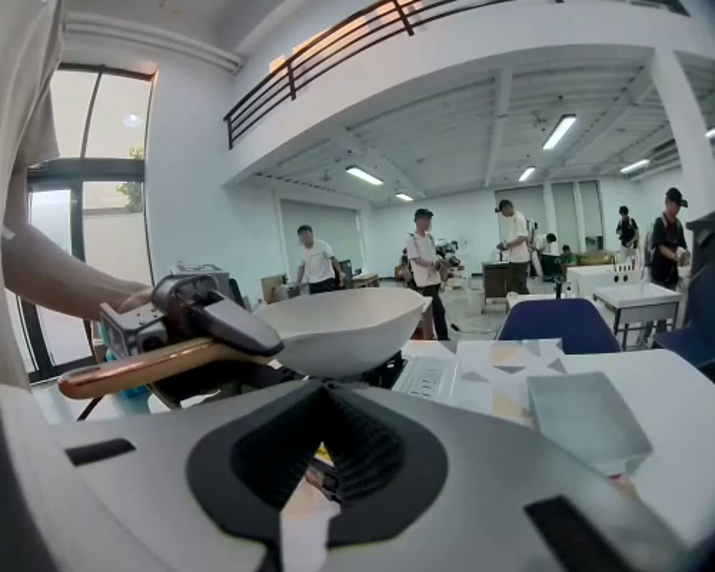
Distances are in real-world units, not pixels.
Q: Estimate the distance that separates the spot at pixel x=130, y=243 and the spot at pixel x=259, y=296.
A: roughly 2.25 m
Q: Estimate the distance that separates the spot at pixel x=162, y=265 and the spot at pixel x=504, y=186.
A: roughly 7.55 m
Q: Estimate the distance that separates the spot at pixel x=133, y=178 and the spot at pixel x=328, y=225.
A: roughly 4.15 m
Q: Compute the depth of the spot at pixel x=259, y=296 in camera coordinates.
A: roughly 3.59 m
